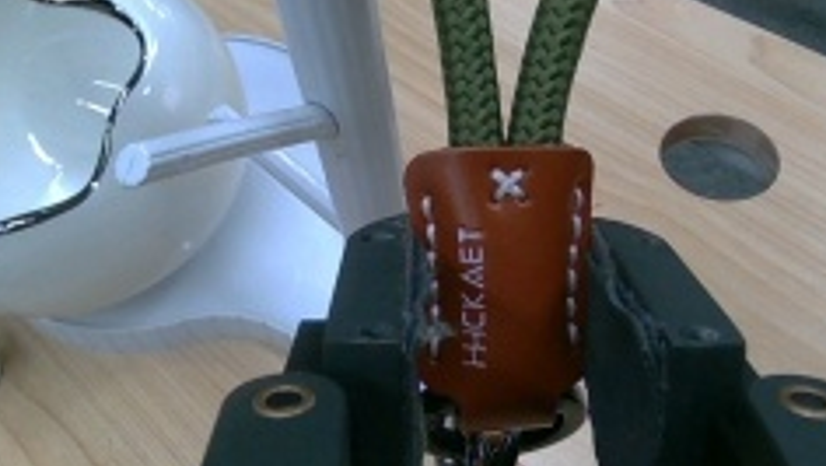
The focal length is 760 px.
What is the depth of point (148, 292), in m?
0.290
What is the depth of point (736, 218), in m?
0.306
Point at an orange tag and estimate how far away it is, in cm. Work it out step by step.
Location: (498, 197)
Edges: (498, 148), (498, 429)
Span in pixels = 429 − 148 = 281 px
True span ≈ 3.5 cm
Distance = focal length × true span / span in pixels = 760 × 3.5 / 281 = 9.5 cm
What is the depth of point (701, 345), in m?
0.075
